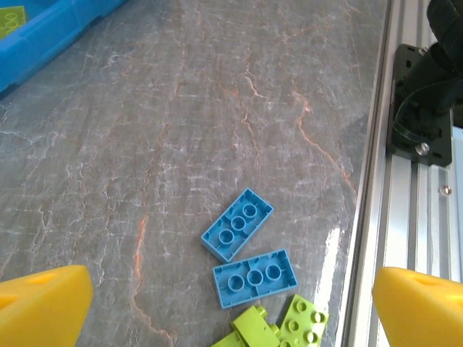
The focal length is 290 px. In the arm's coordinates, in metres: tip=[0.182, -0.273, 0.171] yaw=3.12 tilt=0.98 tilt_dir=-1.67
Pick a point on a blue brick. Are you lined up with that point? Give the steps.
Blue brick: pixel (235, 227)
Where the gripper would land, going straight down: (213, 313)
Error right in the picture ≈ 0.018 m
Error up in the picture ≈ 0.069 m
Picture right, in the arm's axes = (cos(yaw), sin(yaw)) = (cos(3.12), sin(3.12)) = (-1.000, 0.022)
Picture up, in the arm's axes = (-sin(yaw), cos(yaw)) = (-0.022, -1.000)
Move = error right × picture right + error up × picture up = 0.018 × (-1.000, 0.022) + 0.069 × (-0.022, -1.000) = (-0.020, -0.069) m
Target = tip + move = (0.182, -0.273) + (-0.020, -0.069) = (0.162, -0.342) m
Length of the move = √((-0.020)² + (-0.069)²) = 0.072 m
Lined up (within 0.02 m)? 0.072 ≥ 0.02, so no
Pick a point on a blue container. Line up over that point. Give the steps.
Blue container: pixel (56, 22)
Where the gripper would land, going straight down: (213, 313)
Error right in the picture ≈ -0.185 m
Error up in the picture ≈ 0.293 m
Picture right, in the arm's axes = (cos(yaw), sin(yaw)) = (cos(3.12), sin(3.12)) = (-1.000, 0.022)
Picture up, in the arm's axes = (-sin(yaw), cos(yaw)) = (-0.022, -1.000)
Move = error right × picture right + error up × picture up = -0.185 × (-1.000, 0.022) + 0.293 × (-0.022, -1.000) = (0.179, -0.297) m
Target = tip + move = (0.182, -0.273) + (0.179, -0.297) = (0.361, -0.570) m
Length of the move = √(0.179² + (-0.297)²) = 0.347 m
Lined up before the move (within 0.02 m)? 0.347 ≥ 0.02, so no
